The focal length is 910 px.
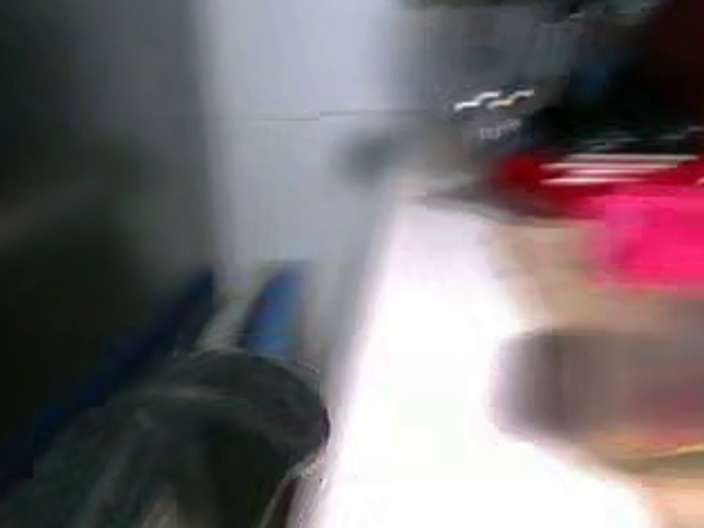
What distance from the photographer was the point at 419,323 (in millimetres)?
391

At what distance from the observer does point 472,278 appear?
454mm

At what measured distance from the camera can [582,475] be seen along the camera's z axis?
0.847 ft

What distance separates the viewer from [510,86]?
0.56 m

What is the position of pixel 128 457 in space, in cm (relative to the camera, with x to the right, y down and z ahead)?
(-1.7, 1.5, 7.2)

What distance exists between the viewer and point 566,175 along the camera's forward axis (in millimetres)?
535

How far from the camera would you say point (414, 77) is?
75.6 centimetres

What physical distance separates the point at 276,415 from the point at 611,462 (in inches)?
7.25

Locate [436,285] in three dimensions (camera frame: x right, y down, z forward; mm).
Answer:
(42, 11, 444)

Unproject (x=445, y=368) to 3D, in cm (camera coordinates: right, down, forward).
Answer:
(3.6, 3.9, 34.1)

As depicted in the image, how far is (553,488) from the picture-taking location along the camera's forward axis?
25.4cm

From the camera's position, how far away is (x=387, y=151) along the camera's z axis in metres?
0.77

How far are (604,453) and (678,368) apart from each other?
0.110 feet

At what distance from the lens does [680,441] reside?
0.810ft
